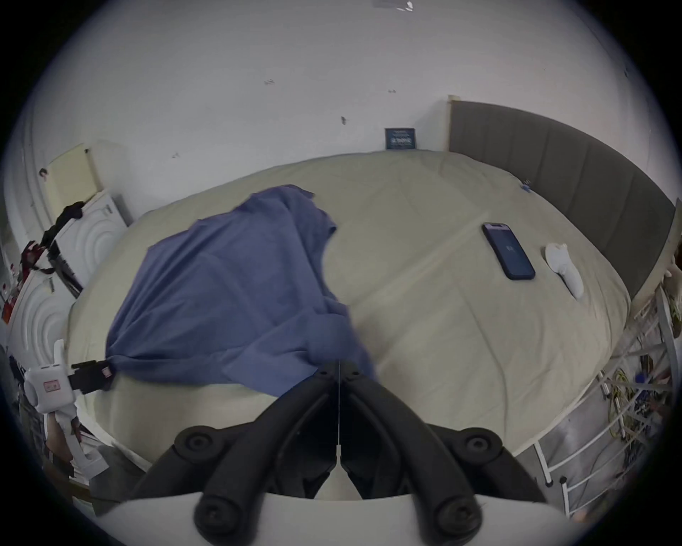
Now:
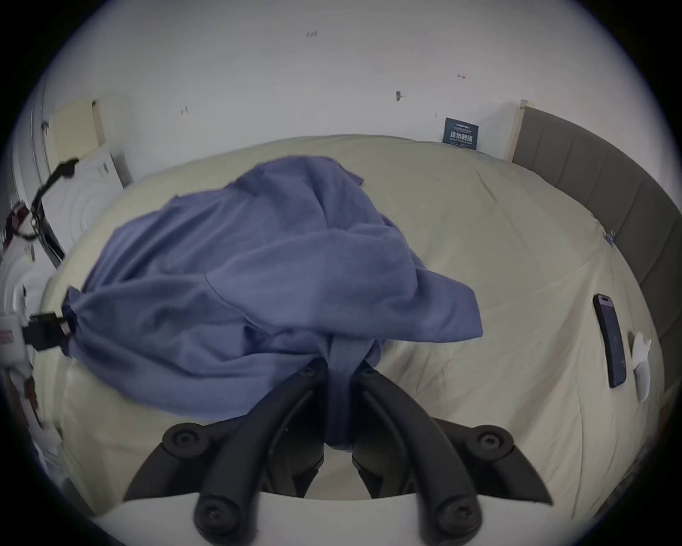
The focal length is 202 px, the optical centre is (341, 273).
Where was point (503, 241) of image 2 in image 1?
[394, 209]
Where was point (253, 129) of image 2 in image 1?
[235, 165]
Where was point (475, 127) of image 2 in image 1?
[412, 130]
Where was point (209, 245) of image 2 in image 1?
[235, 239]
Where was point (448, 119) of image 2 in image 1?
[386, 129]
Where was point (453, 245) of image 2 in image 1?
[358, 217]
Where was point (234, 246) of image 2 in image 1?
[249, 237]
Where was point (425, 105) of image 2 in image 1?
[366, 123]
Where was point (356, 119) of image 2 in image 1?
[314, 146]
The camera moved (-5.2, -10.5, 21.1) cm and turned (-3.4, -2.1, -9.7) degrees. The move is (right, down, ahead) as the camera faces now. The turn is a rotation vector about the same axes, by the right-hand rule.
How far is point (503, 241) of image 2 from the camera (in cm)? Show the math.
Same point in image 1: (394, 209)
Lens distortion: too large to triangulate
Depth by eye ~ 21.0 cm
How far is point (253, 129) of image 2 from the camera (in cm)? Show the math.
Same point in image 1: (235, 165)
Lens distortion: too large to triangulate
Depth by eye ~ 68.2 cm
